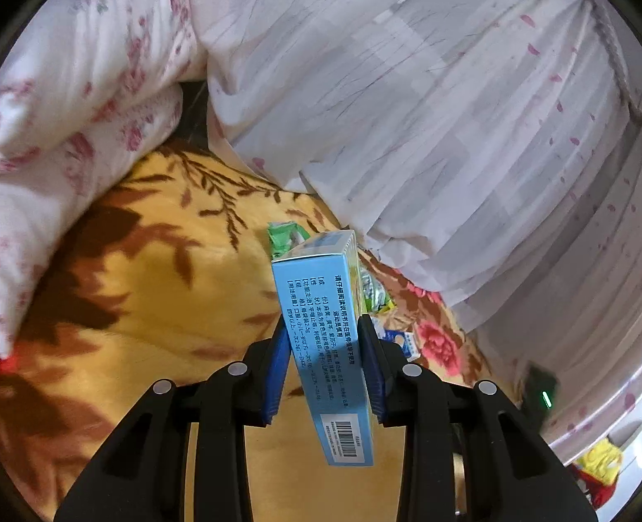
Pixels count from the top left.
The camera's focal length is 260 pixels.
the surface at x=183, y=182 camera depth	35cm
the surface at x=130, y=204 camera distance	25cm
depth reading for the surface at x=497, y=261	74cm
direct distance the surface at x=210, y=199–the surface at x=320, y=248	34cm
